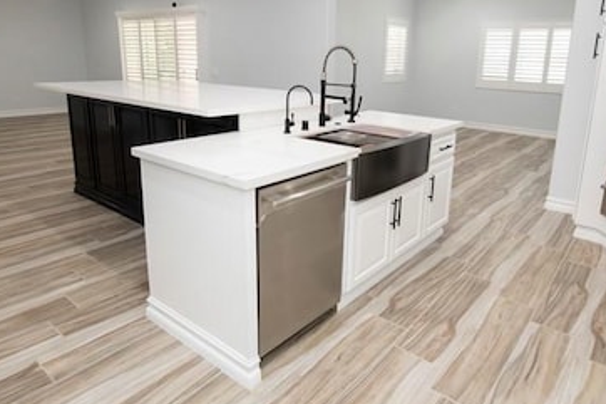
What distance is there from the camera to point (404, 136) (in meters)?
2.51

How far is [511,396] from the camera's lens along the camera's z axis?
1.91 metres

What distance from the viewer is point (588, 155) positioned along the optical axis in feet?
10.4

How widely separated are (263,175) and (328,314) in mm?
1065

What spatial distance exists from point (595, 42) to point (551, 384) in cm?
279

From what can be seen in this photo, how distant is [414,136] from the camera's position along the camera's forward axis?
8.29 ft

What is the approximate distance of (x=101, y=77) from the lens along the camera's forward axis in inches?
366

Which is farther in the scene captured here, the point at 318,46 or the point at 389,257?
the point at 318,46

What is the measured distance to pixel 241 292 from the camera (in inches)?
74.7

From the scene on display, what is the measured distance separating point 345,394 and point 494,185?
3569 millimetres

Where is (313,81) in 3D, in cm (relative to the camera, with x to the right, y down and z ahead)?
(15, -150, 530)

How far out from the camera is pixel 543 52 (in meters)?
6.98

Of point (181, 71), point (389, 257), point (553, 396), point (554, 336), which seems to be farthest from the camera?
point (181, 71)

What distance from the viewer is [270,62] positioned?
566 cm

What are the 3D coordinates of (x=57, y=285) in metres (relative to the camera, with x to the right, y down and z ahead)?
(-1.44, 0.48, 2.79)

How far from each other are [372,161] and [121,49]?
25.4 ft

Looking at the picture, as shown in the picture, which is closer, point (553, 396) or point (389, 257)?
point (553, 396)

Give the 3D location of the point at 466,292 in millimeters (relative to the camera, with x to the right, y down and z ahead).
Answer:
(996, 532, 2687)

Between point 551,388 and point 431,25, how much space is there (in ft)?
25.4

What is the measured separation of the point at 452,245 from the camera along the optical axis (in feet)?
10.9

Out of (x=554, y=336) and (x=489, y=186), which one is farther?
(x=489, y=186)

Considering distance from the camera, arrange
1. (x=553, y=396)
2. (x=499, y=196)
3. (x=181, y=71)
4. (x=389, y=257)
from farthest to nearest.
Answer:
(x=181, y=71) → (x=499, y=196) → (x=389, y=257) → (x=553, y=396)

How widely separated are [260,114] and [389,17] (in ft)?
19.6
